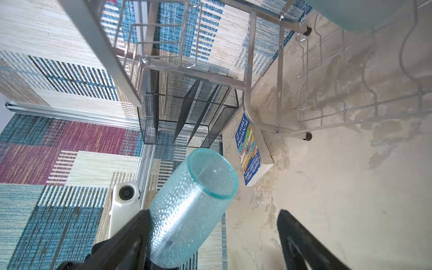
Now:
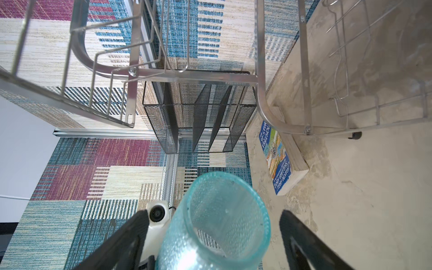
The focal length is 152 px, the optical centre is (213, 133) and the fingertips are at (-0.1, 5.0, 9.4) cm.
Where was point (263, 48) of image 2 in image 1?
[251, 60]
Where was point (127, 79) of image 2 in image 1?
[140, 65]
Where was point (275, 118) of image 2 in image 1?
[255, 117]
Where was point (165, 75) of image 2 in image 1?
[173, 68]
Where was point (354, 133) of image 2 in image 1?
[306, 133]
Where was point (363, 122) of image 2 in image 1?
[313, 127]
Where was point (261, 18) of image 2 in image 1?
[253, 37]
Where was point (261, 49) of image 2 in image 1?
[250, 61]
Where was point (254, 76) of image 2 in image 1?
[243, 82]
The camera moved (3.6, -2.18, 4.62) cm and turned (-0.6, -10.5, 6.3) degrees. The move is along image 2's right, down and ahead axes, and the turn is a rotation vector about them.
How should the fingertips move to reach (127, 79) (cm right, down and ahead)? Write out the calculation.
Match in image 1: (140, 65)
Lens distortion: small
With the camera's turn undone = (140, 65) rotated by (0.6, 10.5, -6.3) degrees = (165, 74)
Shift in x = 165 - 127 = 38 px
Pixels from centre = 165 - 213 = -48 px
Depth = (focal length × move right - pixels from centre × move ahead) / shift = (152 × 3.6 - (-48) × 4.62) / 38 = (547.2 - (-221.76)) / 38 = 768.96 / 38 = 20.2 cm
Right of the camera ≈ -11.4 cm
Down from the camera ≈ -6.7 cm
From the fingertips = (right, down, depth) - fingertips = (-11.4, -6.7, 20.2) - (-0.1, 5.0, 9.4) = (-11.3, -11.7, 10.8) cm
Is that point where the fingertips would close? no
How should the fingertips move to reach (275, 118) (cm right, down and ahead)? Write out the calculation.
Match in image 1: (255, 117)
Lens distortion: small
With the camera's turn undone = (255, 117) rotated by (0.6, 10.5, -6.3) degrees = (285, 108)
Shift in x = 285 - 275 = 10 px
Pixels from centre = 285 - 213 = 72 px
Depth = (focal length × move right - pixels from centre × move ahead) / shift = (152 × 3.6 - 72 × 4.62) / 10 = (547.2 - 332.64) / 10 = 214.56 / 10 = 21.5 cm
Right of the camera ≈ 8.8 cm
Down from the camera ≈ -1.9 cm
From the fingertips = (right, down, depth) - fingertips = (8.8, -1.9, 21.5) - (-0.1, 5.0, 9.4) = (8.9, -6.9, 12.1) cm
Is that point where the fingertips would close? no
